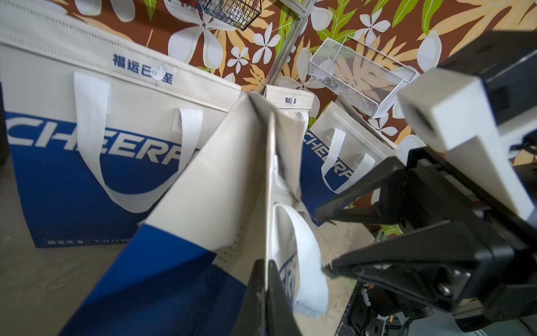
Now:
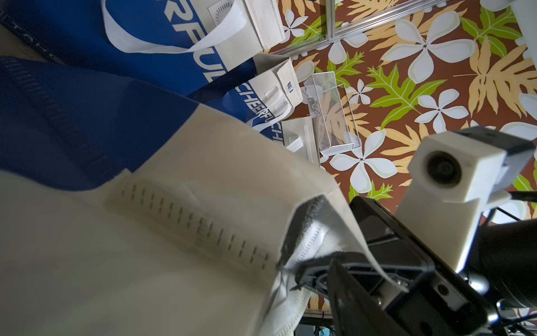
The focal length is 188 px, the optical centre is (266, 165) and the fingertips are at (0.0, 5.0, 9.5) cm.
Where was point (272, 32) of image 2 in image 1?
[225, 94]
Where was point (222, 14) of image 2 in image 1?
[181, 124]
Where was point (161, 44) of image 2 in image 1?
[164, 181]
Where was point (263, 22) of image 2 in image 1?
[214, 96]
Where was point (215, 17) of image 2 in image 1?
[180, 129]
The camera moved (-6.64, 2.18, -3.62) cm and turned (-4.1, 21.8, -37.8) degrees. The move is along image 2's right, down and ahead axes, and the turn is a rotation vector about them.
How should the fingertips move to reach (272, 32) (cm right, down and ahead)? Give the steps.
In image 1: (225, 94)
Lens distortion: small
Corrected for the turn = (225, 94) rotated by (4.1, -21.8, 37.8) degrees = (212, 33)
Shift in x = 212 - 272 = -60 px
Pixels from centre = 212 - 266 = -54 px
Depth = (focal length * move right - pixels from centre * move ahead) / shift = (188 * (-6.64) - (-54) * (-3.62)) / (-60) = (-1248.32 - 195.48) / (-60) = -1443.8 / (-60) = 24.1 cm
Right of the camera ≈ 0.8 cm
Down from the camera ≈ -16.0 cm
From the fingertips = (right, down, depth) - fingertips = (0.8, -16.0, 24.1) - (0.0, 5.0, 9.5) = (0.8, -21.0, 14.6) cm
If I closed now, would that point be between the fingertips? no
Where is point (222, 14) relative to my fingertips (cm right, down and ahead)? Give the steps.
In image 1: (181, 124)
Lens distortion: small
Corrected for the turn = (181, 124) rotated by (4.1, -21.8, 37.8) degrees = (141, 14)
Shift in x = 141 - 222 = -81 px
Pixels from centre = 141 - 266 = -125 px
Depth = (focal length * move right - pixels from centre * move ahead) / shift = (188 * (-6.64) - (-125) * (-3.62)) / (-81) = (-1248.32 - 452.5) / (-81) = -1700.82 / (-81) = 21.0 cm
Right of the camera ≈ -4.9 cm
Down from the camera ≈ -15.7 cm
From the fingertips = (right, down, depth) - fingertips = (-4.9, -15.7, 21.0) - (0.0, 5.0, 9.5) = (-4.9, -20.7, 11.5) cm
If I closed now, would that point be between the fingertips? no
